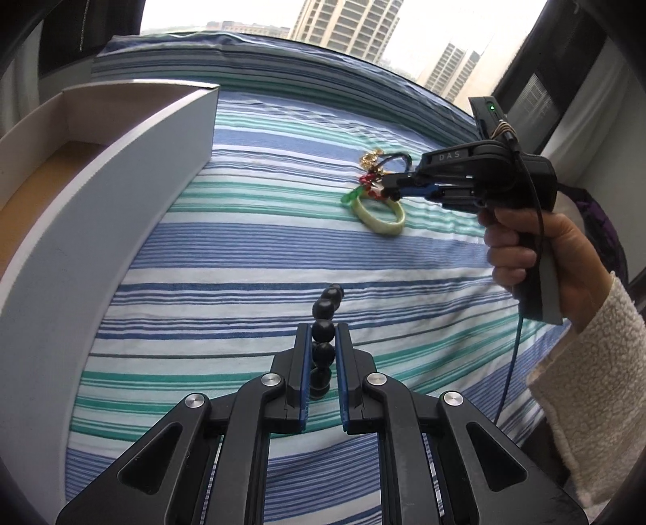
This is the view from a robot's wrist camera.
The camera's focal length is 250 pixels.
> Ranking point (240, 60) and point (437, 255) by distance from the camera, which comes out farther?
My answer is point (240, 60).
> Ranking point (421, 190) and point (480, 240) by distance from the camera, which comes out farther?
My answer is point (480, 240).
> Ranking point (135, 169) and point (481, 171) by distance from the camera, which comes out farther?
My answer is point (481, 171).
